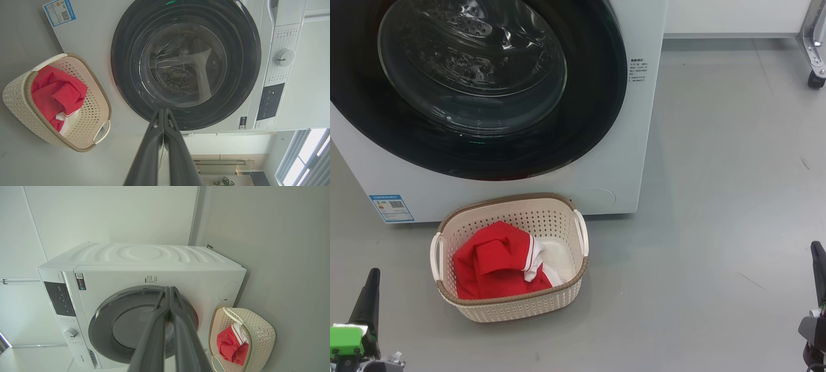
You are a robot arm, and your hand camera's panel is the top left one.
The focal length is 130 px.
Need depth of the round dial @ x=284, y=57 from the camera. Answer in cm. 35.2 cm
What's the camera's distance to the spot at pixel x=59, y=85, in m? 0.338 m
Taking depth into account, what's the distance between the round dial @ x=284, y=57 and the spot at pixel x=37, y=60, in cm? 75.0 cm
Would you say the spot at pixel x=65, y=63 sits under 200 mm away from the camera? No
